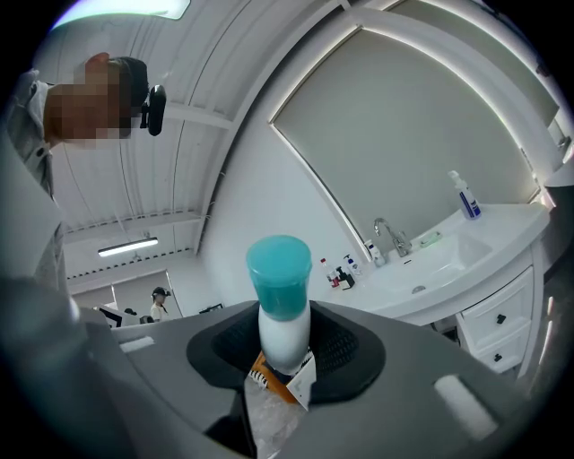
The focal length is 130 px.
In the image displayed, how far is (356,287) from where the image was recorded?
2.186ft

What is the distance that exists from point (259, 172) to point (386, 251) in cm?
133.9

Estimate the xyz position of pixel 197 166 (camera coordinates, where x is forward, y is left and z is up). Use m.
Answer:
(1.607, 1.278, 0.932)

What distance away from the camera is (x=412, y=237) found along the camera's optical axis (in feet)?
2.342

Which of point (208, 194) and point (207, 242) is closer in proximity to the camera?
point (208, 194)

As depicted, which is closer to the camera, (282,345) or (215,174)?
(282,345)

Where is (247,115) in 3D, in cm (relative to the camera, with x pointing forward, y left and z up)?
(130.2, 48.0, 141.0)

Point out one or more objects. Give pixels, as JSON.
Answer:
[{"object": "bottle", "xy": [280, 299]}]

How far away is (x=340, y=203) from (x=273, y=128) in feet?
3.301

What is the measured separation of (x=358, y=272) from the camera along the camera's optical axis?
745 mm

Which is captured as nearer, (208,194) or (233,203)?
(233,203)

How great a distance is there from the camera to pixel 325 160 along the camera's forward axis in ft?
3.350

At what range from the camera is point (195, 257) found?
3.408 metres

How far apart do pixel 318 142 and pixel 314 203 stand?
54.7cm

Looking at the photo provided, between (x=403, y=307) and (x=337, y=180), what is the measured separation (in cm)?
94.1

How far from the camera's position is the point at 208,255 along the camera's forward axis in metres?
2.827

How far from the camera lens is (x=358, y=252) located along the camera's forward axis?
0.858m

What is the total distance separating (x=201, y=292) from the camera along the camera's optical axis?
303.6 centimetres
